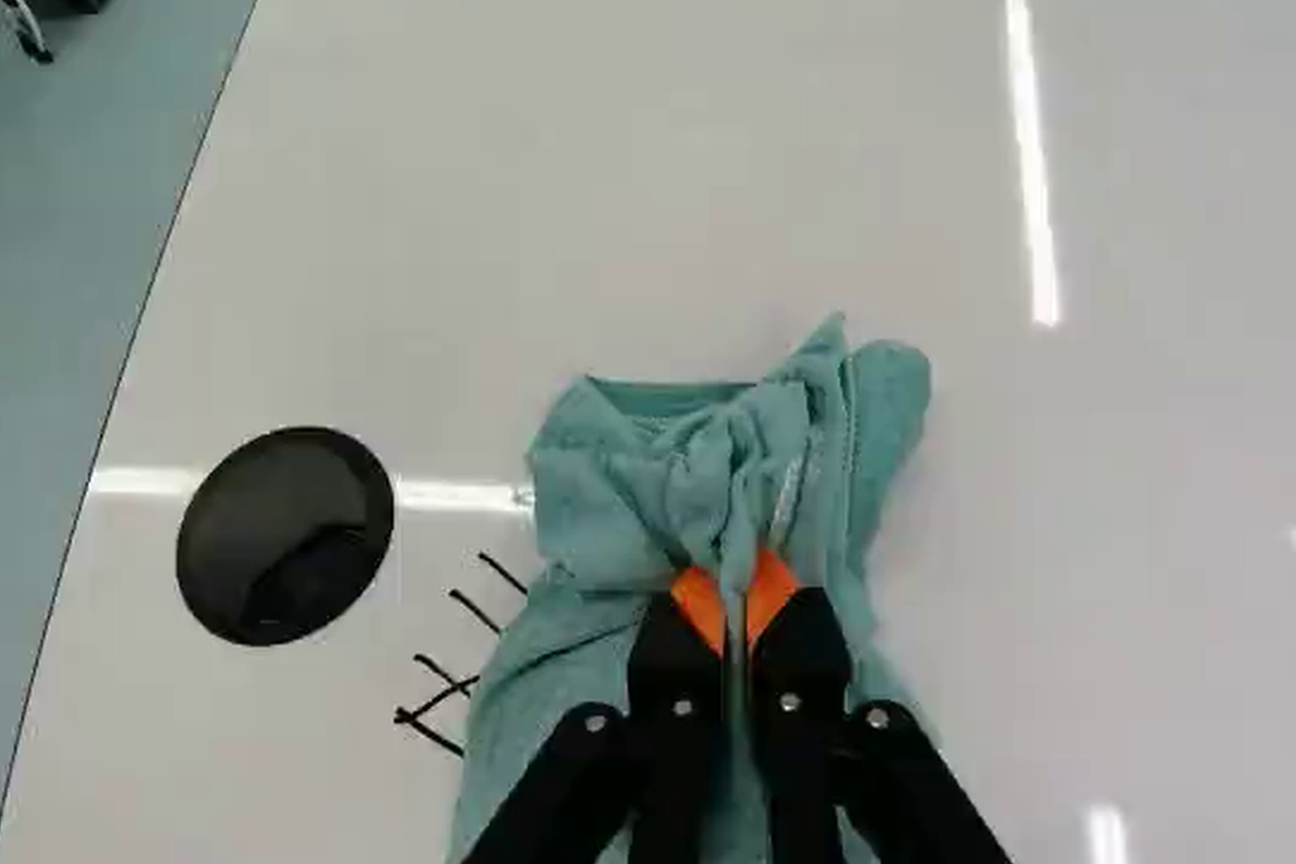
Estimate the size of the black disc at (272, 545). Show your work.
Physical size ≈ 9.0 cm
Endpoints: (199, 619), (368, 451)
Size in pixels = √((368 − 199)² + (619 − 451)²) = 238 px
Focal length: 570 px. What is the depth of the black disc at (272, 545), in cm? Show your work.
Depth = focal length × physical size / size in pixels = 570 × 9.0 / 238 = 21.6 cm
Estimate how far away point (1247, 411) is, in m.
0.231
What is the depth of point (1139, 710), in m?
0.201
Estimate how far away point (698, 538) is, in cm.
16.6
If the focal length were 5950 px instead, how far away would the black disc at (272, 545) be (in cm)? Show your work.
Depth = focal length × physical size / size in pixels = 5950 × 9.0 / 238 = 225.0 cm
